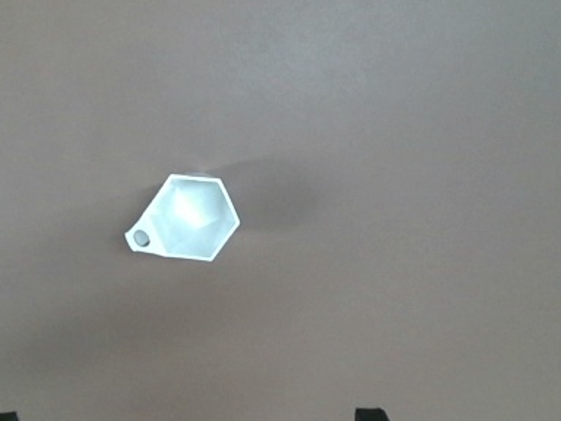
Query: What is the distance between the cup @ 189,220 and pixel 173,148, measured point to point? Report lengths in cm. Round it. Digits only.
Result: 8
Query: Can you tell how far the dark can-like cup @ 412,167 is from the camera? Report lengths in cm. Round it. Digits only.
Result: no dark can-like cup in this image
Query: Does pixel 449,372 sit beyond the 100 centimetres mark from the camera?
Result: no
